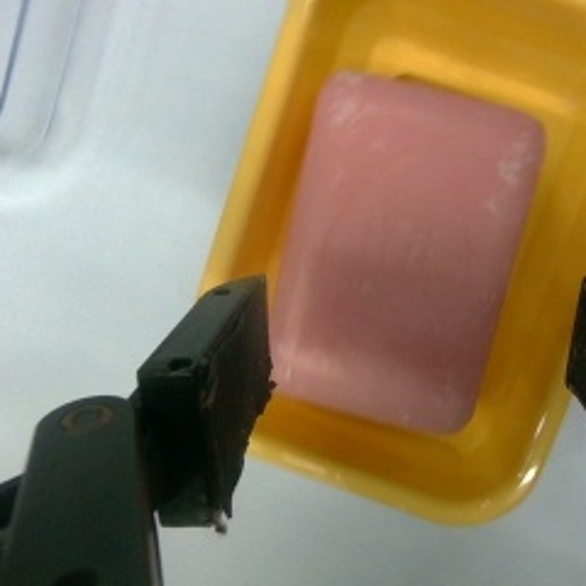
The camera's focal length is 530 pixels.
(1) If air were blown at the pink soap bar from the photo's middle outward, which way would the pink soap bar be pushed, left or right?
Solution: right
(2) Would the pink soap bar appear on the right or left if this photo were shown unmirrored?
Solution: right
